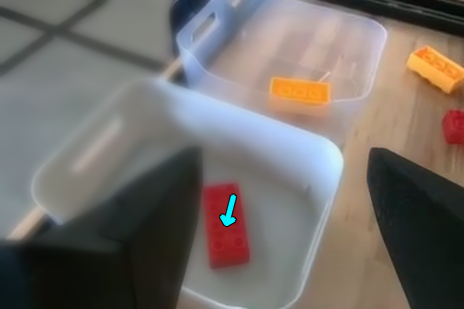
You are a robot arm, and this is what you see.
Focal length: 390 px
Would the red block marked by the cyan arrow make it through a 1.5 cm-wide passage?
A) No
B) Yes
A
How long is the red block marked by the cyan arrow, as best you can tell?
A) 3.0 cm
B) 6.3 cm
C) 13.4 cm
B
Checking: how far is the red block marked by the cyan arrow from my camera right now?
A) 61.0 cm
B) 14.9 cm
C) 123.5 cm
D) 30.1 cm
D
